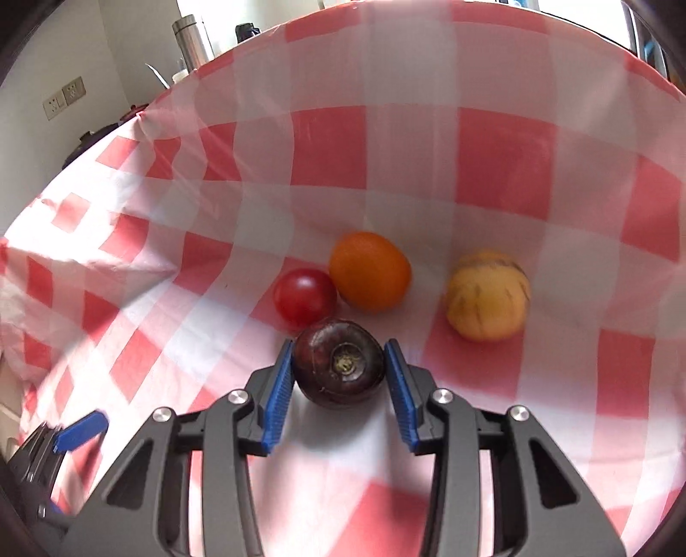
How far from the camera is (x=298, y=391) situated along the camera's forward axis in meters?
0.13

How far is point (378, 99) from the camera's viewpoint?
126 millimetres

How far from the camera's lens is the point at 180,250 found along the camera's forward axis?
22.5 centimetres

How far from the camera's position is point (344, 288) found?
0.477ft

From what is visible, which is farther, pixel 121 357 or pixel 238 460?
pixel 121 357

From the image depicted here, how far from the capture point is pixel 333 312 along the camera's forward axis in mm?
158

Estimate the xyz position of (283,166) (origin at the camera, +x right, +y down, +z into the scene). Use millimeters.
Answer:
(-43, -86, 180)

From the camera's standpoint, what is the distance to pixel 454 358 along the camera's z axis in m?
0.13

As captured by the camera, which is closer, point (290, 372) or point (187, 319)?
point (290, 372)

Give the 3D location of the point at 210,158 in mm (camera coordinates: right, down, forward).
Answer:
(-125, -118, 209)

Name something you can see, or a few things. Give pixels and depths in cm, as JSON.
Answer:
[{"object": "red fruit", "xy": [305, 297], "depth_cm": 14.4}, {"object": "orange fruit", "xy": [369, 271], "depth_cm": 13.6}, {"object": "cloth", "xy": [493, 172], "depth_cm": 11.7}, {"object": "yellow fruit", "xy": [486, 296], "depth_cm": 10.8}]

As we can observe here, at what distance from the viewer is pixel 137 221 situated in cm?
22.1

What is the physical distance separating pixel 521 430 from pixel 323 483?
0.09 m

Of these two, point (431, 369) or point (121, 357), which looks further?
point (121, 357)

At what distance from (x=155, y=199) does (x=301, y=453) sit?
28.6cm

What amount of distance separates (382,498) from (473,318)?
9.6cm

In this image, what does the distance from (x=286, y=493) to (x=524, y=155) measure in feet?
0.69

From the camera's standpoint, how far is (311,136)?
15.9cm
